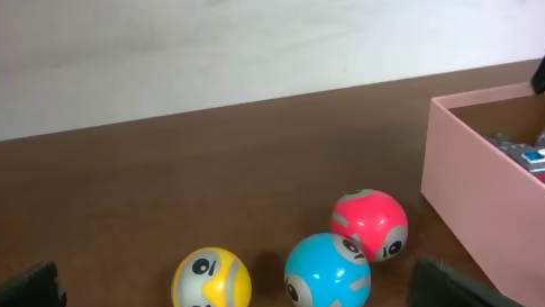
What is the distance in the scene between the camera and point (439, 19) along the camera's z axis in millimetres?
584

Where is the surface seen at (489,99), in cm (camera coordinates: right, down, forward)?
(18.4, -4.6, 32.6)

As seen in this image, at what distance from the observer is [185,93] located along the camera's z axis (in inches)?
24.30

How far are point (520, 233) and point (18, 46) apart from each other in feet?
2.25

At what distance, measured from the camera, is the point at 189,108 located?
2.072 ft

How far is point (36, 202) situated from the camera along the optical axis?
0.44m

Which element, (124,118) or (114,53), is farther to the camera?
(124,118)

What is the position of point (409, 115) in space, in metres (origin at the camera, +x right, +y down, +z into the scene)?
(0.187, -0.053, 0.518)

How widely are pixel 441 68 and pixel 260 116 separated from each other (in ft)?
1.03

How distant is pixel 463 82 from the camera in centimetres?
58.5

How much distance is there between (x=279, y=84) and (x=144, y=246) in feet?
1.20

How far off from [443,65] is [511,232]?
44.2 cm

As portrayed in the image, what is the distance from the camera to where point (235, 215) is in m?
0.38

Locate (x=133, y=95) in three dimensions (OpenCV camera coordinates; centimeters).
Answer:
(-24.2, -10.1, 61.1)

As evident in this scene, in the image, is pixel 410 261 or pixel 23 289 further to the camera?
pixel 410 261

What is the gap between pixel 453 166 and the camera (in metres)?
0.31

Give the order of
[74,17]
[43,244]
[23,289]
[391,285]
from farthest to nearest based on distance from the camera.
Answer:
1. [74,17]
2. [43,244]
3. [391,285]
4. [23,289]

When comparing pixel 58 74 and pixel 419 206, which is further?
pixel 58 74

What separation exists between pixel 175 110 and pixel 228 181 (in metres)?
0.26

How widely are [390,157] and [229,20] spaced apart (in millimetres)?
318

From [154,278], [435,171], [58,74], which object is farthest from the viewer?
[58,74]

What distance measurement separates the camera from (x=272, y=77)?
24.11 inches

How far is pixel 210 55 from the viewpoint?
1.922 ft
